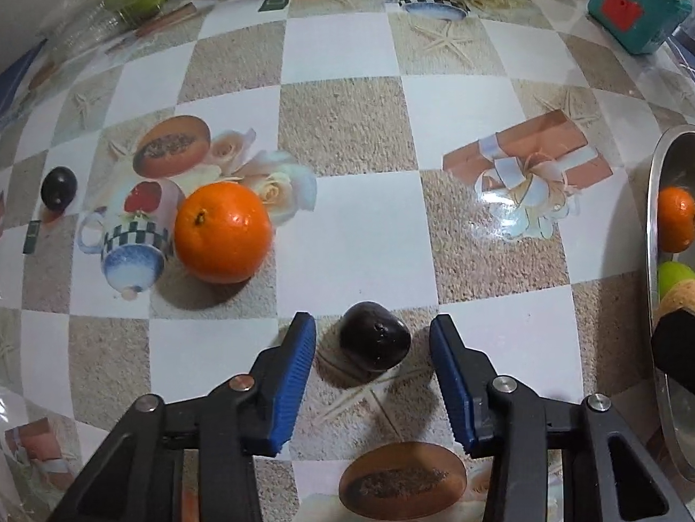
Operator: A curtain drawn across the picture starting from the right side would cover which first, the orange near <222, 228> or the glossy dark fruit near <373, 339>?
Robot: The glossy dark fruit
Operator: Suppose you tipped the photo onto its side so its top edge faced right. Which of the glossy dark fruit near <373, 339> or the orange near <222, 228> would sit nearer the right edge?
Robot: The orange
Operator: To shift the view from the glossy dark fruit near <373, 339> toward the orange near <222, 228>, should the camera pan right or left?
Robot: Left
